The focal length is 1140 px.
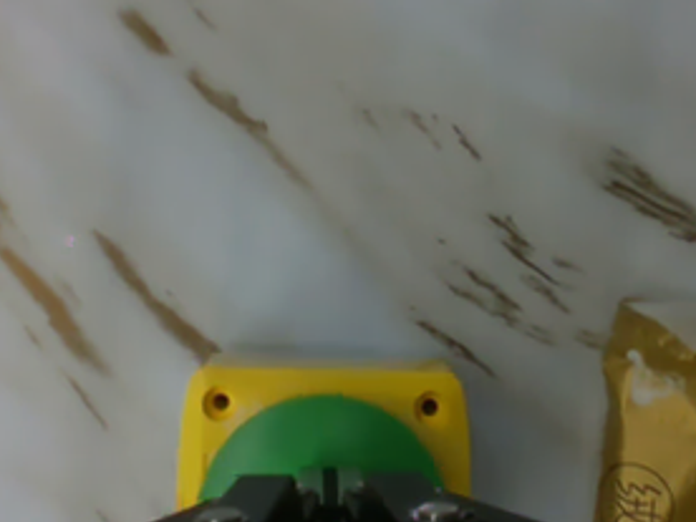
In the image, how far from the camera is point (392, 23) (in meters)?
0.356

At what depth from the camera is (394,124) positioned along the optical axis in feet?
1.167

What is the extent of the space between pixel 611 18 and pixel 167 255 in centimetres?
15.8

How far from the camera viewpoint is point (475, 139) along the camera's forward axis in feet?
1.167

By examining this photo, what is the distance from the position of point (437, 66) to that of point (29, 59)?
0.129m

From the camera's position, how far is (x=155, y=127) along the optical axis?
1.169 ft

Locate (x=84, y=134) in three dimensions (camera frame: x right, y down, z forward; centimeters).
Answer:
(-8.3, -4.0, 35.6)

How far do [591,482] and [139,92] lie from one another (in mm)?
185

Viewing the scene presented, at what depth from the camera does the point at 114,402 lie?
357 mm

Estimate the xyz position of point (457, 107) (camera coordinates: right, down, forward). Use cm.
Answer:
(3.5, -4.8, 35.6)

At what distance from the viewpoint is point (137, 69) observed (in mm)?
356

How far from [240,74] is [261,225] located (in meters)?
0.048

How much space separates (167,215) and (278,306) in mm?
45

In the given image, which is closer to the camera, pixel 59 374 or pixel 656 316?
pixel 656 316

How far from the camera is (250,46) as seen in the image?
35.6cm

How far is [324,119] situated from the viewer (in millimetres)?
356

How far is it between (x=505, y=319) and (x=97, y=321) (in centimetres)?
12.7

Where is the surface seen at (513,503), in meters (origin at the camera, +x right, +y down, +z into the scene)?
(0.051, 0.074, 0.356)

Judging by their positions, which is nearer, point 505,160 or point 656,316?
point 656,316

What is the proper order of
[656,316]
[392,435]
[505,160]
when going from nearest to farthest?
[392,435] → [656,316] → [505,160]

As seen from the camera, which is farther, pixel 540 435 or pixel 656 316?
pixel 540 435

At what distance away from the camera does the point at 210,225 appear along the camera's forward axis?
356 mm

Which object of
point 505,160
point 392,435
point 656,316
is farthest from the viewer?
point 505,160
